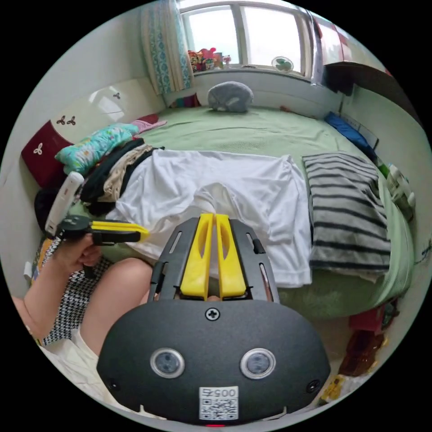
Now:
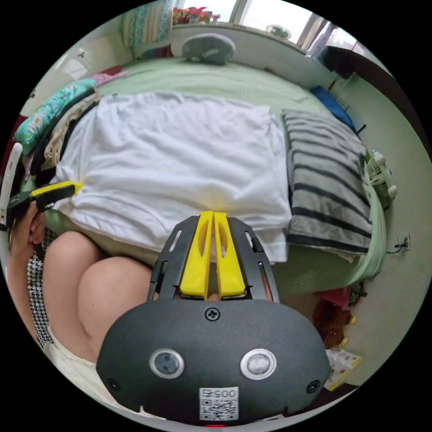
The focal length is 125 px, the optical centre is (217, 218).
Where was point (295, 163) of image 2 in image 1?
[314, 205]
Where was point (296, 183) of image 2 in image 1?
[315, 222]
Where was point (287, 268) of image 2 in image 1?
[313, 290]
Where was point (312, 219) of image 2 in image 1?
[328, 248]
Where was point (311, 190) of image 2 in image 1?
[326, 225]
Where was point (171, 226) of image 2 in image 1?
hidden
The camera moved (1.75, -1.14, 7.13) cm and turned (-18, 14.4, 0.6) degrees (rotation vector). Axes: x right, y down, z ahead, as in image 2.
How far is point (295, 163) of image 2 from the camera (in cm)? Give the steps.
In image 1: (314, 205)
Lens distortion: too large to triangulate
Depth ≈ 16.2 cm
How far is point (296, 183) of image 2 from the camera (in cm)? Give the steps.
In image 1: (315, 222)
Lens distortion: too large to triangulate
Depth ≈ 15.5 cm
